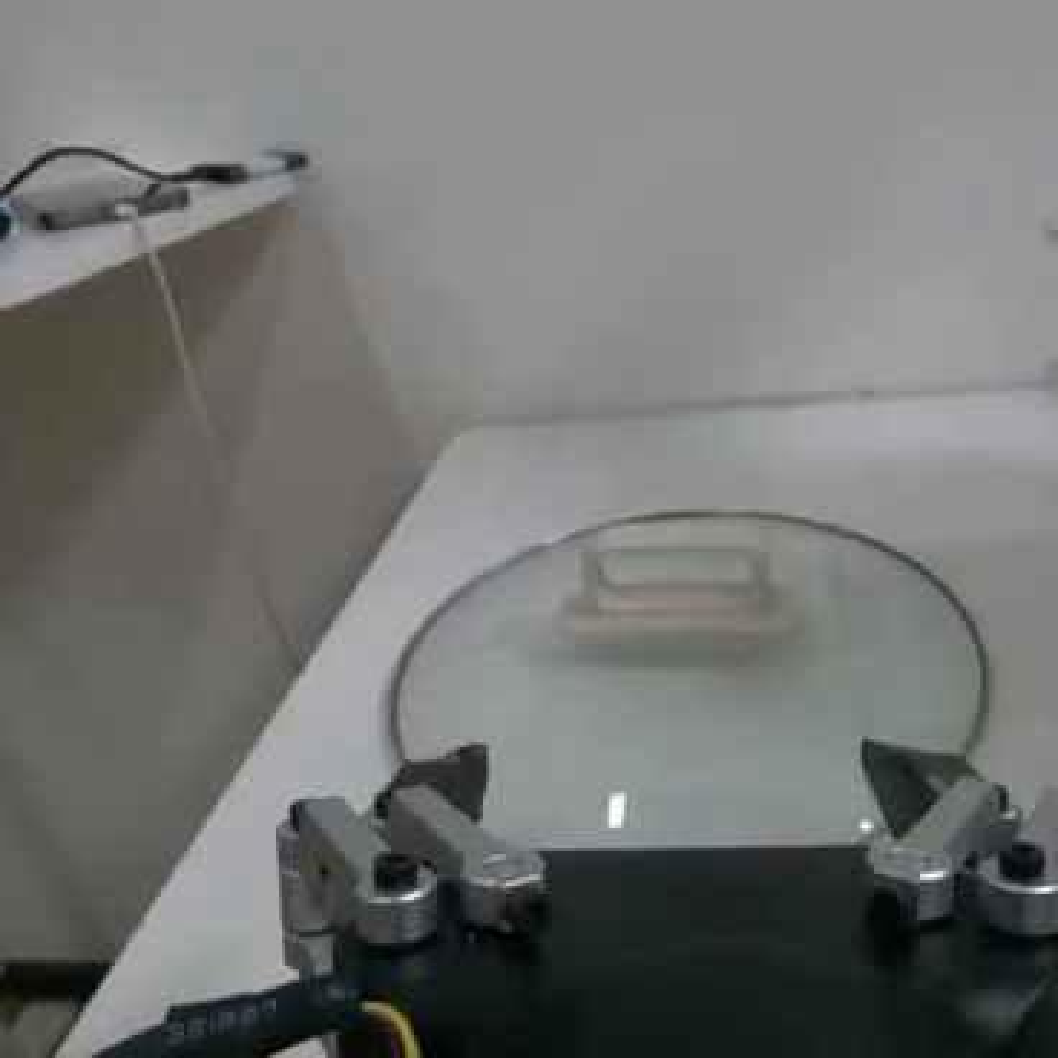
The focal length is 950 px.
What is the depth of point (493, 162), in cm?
69.8
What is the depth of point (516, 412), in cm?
78.7
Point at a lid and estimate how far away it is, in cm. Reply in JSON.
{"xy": [674, 662], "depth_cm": 46.1}
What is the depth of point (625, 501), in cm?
62.6
